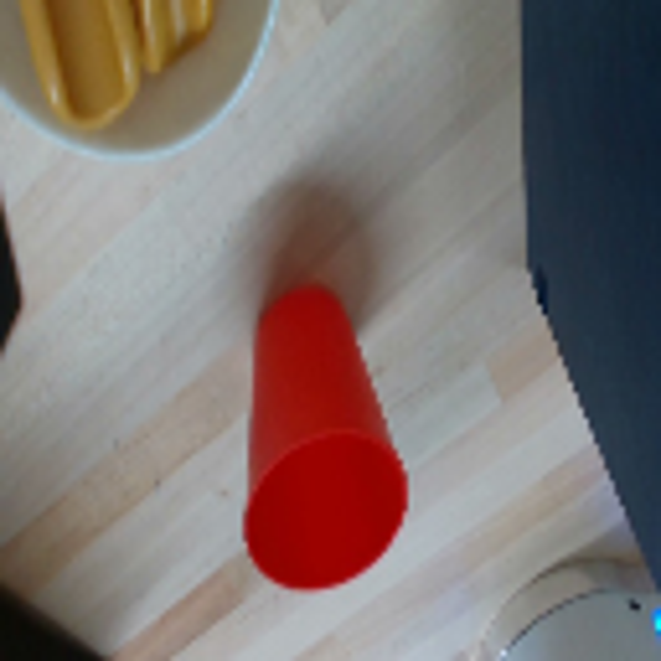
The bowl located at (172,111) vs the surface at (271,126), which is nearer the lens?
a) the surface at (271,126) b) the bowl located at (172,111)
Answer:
b
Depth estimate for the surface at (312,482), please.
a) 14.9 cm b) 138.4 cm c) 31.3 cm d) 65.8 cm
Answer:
c
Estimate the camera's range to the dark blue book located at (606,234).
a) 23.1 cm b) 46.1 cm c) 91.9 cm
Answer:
a
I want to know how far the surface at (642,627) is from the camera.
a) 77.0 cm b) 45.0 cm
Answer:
b
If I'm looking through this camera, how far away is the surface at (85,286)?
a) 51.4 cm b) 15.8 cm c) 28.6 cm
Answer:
c
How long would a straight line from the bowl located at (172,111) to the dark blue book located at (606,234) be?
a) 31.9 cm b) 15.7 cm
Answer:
b
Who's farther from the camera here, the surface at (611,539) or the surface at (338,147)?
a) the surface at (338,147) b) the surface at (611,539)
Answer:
b
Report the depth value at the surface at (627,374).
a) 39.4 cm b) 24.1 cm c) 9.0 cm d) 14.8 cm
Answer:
b
